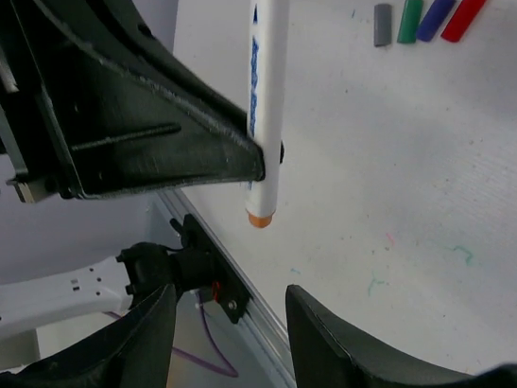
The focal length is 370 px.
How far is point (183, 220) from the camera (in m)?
0.692
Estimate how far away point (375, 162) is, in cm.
31.9
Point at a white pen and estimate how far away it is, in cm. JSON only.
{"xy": [269, 11], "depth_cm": 10.9}
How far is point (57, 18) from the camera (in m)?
0.128
